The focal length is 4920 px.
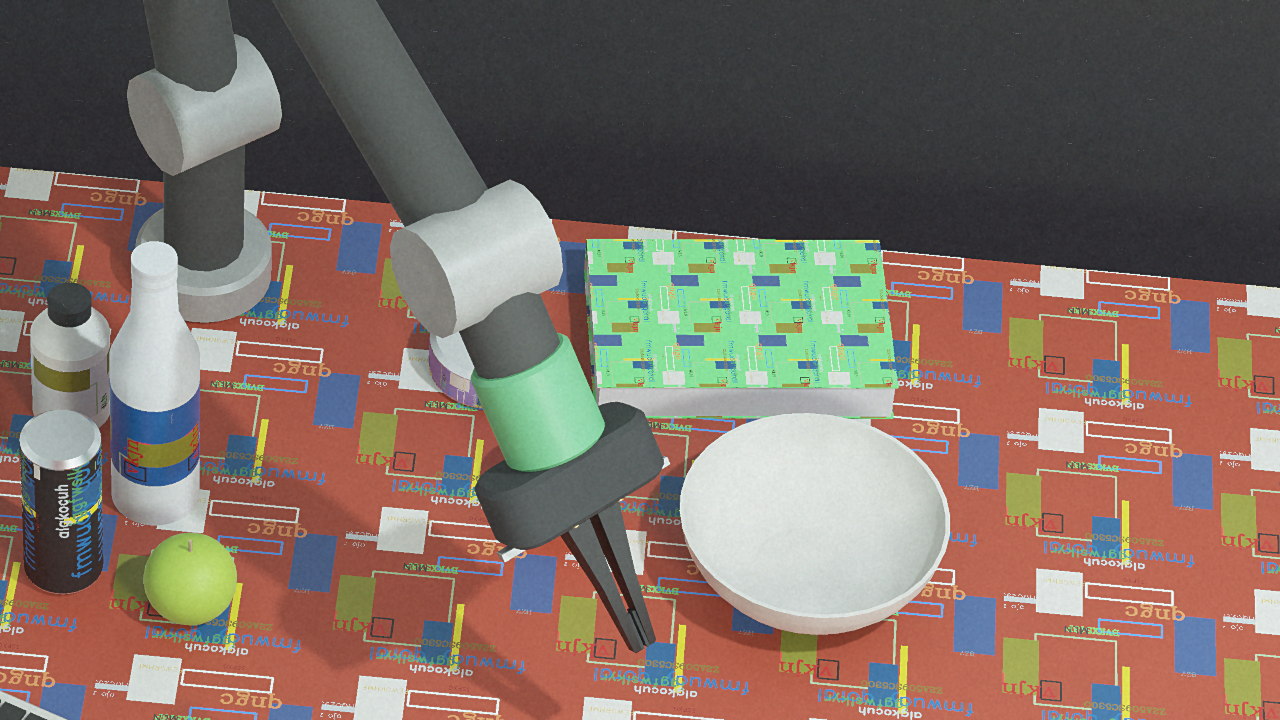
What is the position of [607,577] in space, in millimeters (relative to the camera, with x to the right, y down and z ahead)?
(-21, 138, 3120)

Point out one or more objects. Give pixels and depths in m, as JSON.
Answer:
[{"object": "book", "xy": [740, 327], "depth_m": 3.472}, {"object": "bottle", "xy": [71, 355], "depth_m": 3.347}]

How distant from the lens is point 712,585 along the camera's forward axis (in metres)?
3.291

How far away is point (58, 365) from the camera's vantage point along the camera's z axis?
3351mm

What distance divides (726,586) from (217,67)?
0.497 m

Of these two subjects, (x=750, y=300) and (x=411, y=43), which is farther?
(x=411, y=43)

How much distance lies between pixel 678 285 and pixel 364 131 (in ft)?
1.591

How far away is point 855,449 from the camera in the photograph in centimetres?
338.7

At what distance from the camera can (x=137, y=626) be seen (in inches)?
129.57

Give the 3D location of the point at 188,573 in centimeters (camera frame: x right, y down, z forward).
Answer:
(-29.9, 14.1, 325.6)

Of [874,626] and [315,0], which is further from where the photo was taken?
[874,626]

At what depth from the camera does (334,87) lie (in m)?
3.077

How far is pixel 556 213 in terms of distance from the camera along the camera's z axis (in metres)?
3.849

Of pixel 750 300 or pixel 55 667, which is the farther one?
pixel 750 300

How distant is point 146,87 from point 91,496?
0.300 m

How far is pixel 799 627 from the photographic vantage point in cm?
327.2

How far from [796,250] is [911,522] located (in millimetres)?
260

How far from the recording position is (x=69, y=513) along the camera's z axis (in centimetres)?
324.2
